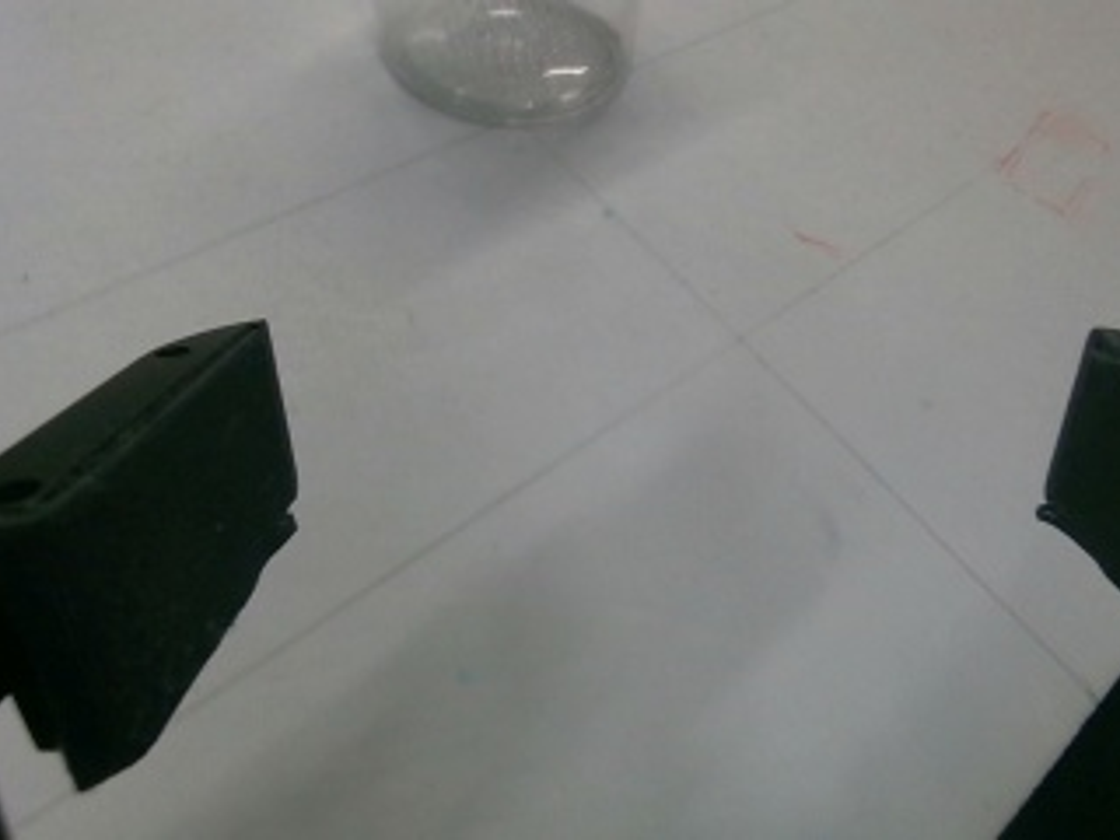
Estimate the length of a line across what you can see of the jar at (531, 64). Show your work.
Physical size: about 7.0 cm
Edges: (386, 64), (624, 64)
Size in pixels = 624 - 386 = 238 px
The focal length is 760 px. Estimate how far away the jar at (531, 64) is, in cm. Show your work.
Depth = focal length * physical size / size in pixels = 760 * 7.0 / 238 = 22.4 cm
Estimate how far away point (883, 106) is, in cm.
24.0
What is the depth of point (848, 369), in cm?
18.7
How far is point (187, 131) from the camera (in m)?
0.192
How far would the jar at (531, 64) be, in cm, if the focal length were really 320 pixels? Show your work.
Depth = focal length * physical size / size in pixels = 320 * 7.0 / 238 = 9.4 cm
